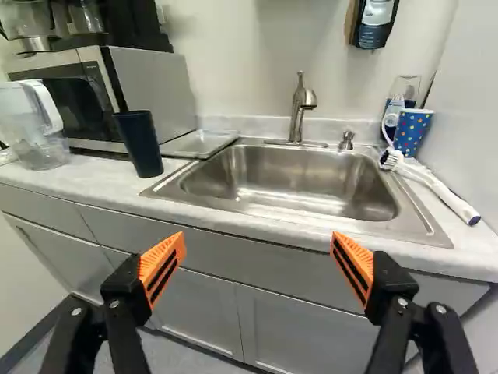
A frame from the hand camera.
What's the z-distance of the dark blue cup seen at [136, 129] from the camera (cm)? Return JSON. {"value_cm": 45.5}
